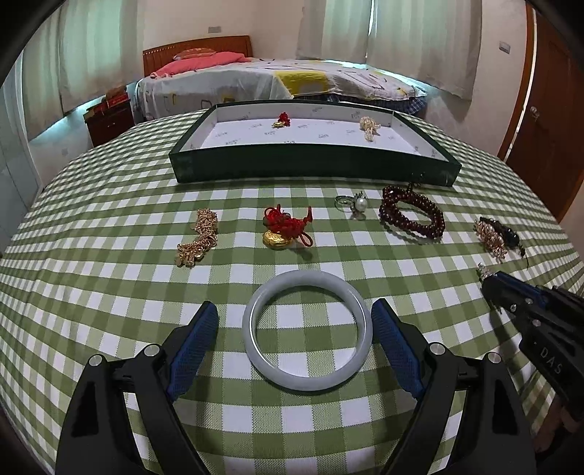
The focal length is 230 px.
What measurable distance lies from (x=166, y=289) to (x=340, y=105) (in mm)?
382

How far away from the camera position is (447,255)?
15.5 centimetres

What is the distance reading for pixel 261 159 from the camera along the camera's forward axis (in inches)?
7.71

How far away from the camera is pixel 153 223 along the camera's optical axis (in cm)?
16.5

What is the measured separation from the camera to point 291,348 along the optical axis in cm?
10.8

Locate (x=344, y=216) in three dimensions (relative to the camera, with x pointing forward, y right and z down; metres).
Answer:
(0.179, 0.040, -0.023)

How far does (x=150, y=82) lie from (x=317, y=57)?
4.850 ft

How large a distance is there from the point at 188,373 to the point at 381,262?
135mm

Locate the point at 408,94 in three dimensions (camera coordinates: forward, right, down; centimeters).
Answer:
(106.1, 72.2, -96.1)

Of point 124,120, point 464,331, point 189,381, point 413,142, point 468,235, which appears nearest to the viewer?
point 189,381

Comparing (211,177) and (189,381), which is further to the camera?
(211,177)

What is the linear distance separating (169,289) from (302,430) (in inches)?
4.44

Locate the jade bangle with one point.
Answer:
(307, 330)

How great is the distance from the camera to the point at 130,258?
13.9 centimetres

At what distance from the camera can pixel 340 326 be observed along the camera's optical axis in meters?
0.118

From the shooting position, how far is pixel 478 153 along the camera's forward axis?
0.390 meters

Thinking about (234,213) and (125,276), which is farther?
(234,213)

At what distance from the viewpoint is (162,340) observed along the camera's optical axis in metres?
0.103
